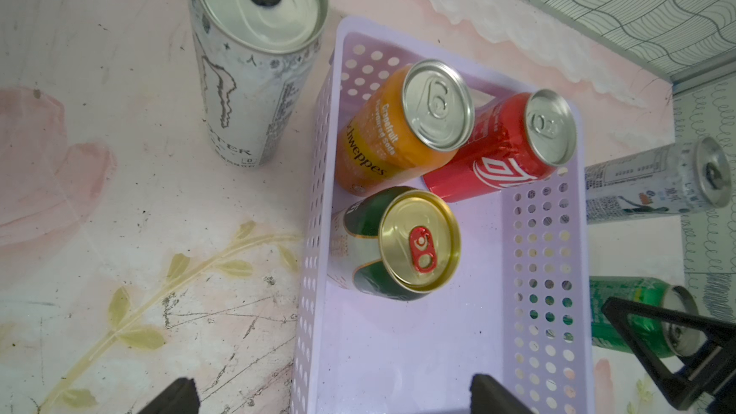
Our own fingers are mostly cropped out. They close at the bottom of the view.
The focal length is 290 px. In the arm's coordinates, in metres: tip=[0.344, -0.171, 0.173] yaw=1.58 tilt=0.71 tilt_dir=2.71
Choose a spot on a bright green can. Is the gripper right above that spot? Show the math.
Bright green can: at (670, 339)
Where the gripper would land: (269, 326)
Gap right in the image ≈ 0.312 m
Gap up in the image ≈ -0.011 m
Image right, in the arm's axes = (cos(yaw), sin(yaw)) = (cos(1.58), sin(1.58)) = (-0.009, 1.000)
Image up, in the arm's axes = (-sin(yaw), cos(yaw)) = (-1.000, -0.009)
Move = gap right × image right + gap up × image up = 0.312 × (-0.009, 1.000) + (-0.011) × (-1.000, -0.009) = (0.008, 0.312) m
Goal = tip + move = (0.344, -0.171) + (0.008, 0.312) = (0.352, 0.141) m
Length of the move = √(0.008² + 0.312²) = 0.312 m
Lined up (within 0.02 m)? 0.312 ≥ 0.02, so no
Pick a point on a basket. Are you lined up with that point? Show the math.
Basket: at (387, 360)
Where the gripper would land: (269, 326)
Gap right in the image ≈ 0.112 m
Gap up in the image ≈ -0.035 m
Image right, in the arm's axes = (cos(yaw), sin(yaw)) = (cos(1.58), sin(1.58)) = (-0.009, 1.000)
Image up, in the arm's axes = (-sin(yaw), cos(yaw)) = (-1.000, -0.009)
Move = gap right × image right + gap up × image up = 0.112 × (-0.009, 1.000) + (-0.035) × (-1.000, -0.009) = (0.034, 0.112) m
Goal = tip + move = (0.344, -0.171) + (0.034, 0.112) = (0.378, -0.059) m
Length of the move = √(0.034² + 0.112²) = 0.117 m
Lined up (within 0.02 m)? 0.117 ≥ 0.02, so no
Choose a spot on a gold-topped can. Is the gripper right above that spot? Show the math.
Gold-topped can: at (396, 235)
Where the gripper would land: (269, 326)
Gap right in the image ≈ 0.052 m
Gap up in the image ≈ 0.059 m
Image right, in the arm's axes = (cos(yaw), sin(yaw)) = (cos(1.58), sin(1.58)) = (-0.009, 1.000)
Image up, in the arm's axes = (-sin(yaw), cos(yaw)) = (-1.000, -0.009)
Move = gap right × image right + gap up × image up = 0.052 × (-0.009, 1.000) + 0.059 × (-1.000, -0.009) = (-0.059, 0.051) m
Goal = tip + move = (0.344, -0.171) + (-0.059, 0.051) = (0.285, -0.120) m
Length of the move = √((-0.059)² + 0.051²) = 0.078 m
Lined up (within 0.02 m)? 0.078 ≥ 0.02, so no
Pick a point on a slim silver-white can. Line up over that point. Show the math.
Slim silver-white can: at (257, 24)
Where the gripper would land: (269, 326)
Gap right in the image ≈ -0.029 m
Gap up in the image ≈ 0.127 m
Image right, in the arm's axes = (cos(yaw), sin(yaw)) = (cos(1.58), sin(1.58)) = (-0.009, 1.000)
Image up, in the arm's axes = (-sin(yaw), cos(yaw)) = (-1.000, -0.009)
Move = gap right × image right + gap up × image up = -0.029 × (-0.009, 1.000) + 0.127 × (-1.000, -0.009) = (-0.127, -0.030) m
Goal = tip + move = (0.344, -0.171) + (-0.127, -0.030) = (0.217, -0.201) m
Length of the move = √((-0.127)² + (-0.030)²) = 0.130 m
Lined up to begin with (within 0.02 m)? 0.130 ≥ 0.02, so no
